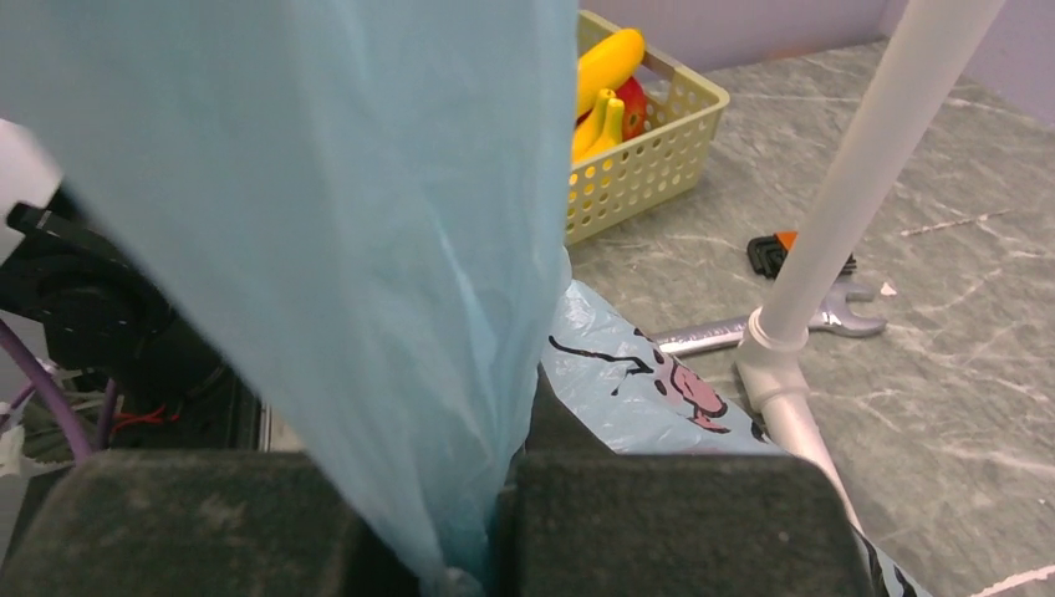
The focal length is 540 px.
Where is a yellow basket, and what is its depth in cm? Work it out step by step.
Position in the image: (631, 177)
Edges: (598, 232), (698, 75)
Size in pixels = sqrt((698 - 598)**2 + (232 - 75)**2) = 186 px
True size ~ 14.6 cm
Distance = focal length * true size / size in pixels = 540 * 14.6 / 186 = 42.4 cm
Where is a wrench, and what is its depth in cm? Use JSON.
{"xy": [719, 335], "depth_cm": 36.2}
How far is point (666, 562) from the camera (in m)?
0.030
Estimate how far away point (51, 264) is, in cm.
23.9
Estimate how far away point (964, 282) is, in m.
0.388
